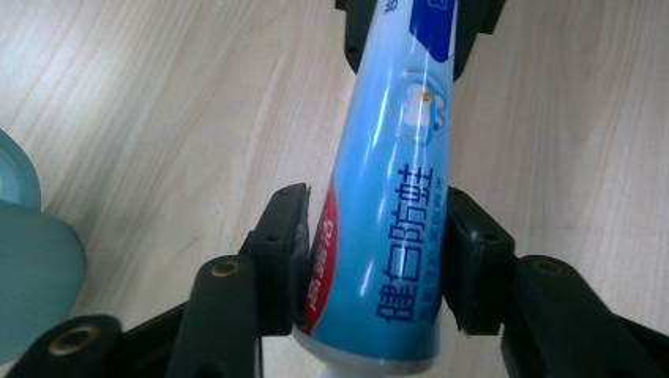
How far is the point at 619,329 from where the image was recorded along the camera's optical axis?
0.052m

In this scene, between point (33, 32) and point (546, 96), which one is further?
point (33, 32)

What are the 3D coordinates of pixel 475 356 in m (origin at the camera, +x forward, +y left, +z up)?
(0.147, -0.061, -0.073)

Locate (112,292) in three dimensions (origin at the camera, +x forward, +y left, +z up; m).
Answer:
(0.168, 0.110, -0.051)

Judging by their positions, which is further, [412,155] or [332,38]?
[332,38]

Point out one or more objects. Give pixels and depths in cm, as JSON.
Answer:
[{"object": "teal mug", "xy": [30, 260], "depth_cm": 14.2}]

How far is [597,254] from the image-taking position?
0.151m

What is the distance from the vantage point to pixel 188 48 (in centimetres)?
19.9

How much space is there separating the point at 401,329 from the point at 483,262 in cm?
2.2

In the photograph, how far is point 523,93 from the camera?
0.173 meters

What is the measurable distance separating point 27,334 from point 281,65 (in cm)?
17.3

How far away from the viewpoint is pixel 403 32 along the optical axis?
6.8 cm

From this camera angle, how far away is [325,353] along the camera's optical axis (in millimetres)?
71

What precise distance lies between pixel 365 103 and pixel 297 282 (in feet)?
0.137

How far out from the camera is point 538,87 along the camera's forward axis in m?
0.172

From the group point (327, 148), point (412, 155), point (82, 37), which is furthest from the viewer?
point (82, 37)

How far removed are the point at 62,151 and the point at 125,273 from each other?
81 millimetres

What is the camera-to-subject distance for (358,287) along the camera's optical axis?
7.5 cm
